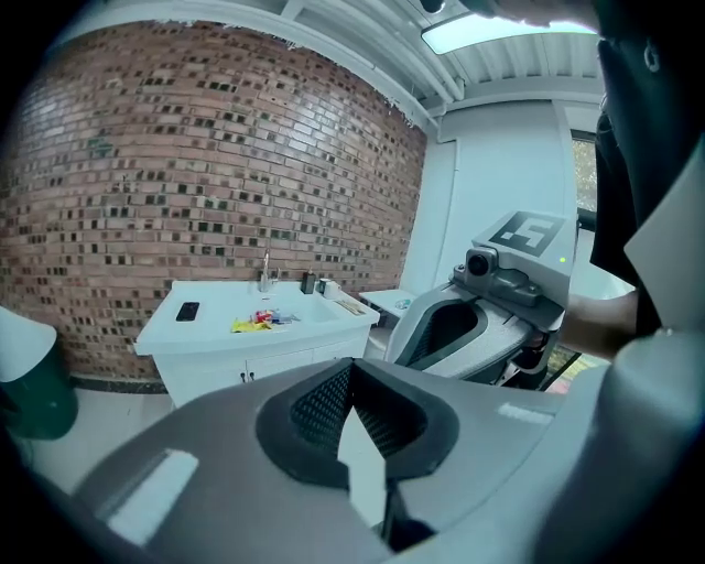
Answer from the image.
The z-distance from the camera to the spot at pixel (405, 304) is 47 inches.
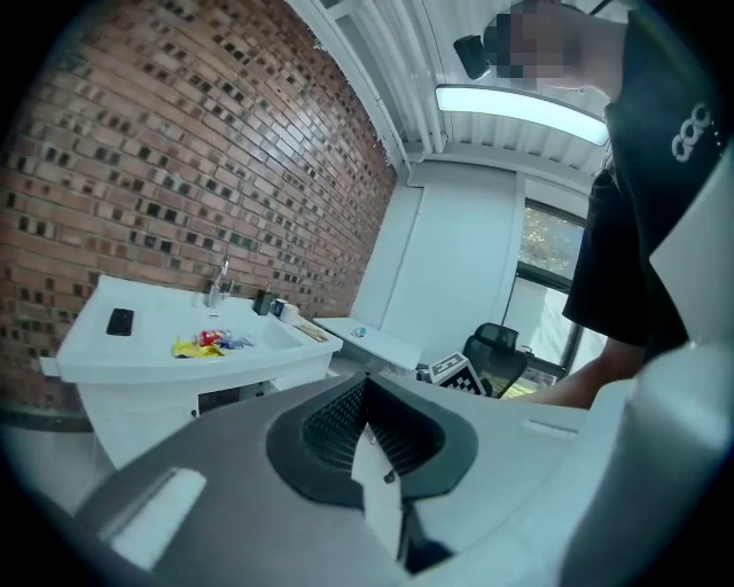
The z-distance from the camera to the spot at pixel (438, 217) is 64 inches.
